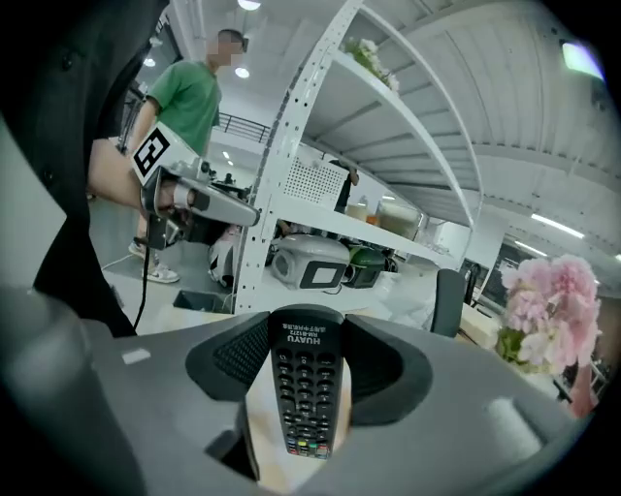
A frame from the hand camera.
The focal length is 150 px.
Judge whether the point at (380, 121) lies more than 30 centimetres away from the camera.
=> Yes
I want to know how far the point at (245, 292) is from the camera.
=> Roughly 33.0 centimetres
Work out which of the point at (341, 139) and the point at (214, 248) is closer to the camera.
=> The point at (341, 139)
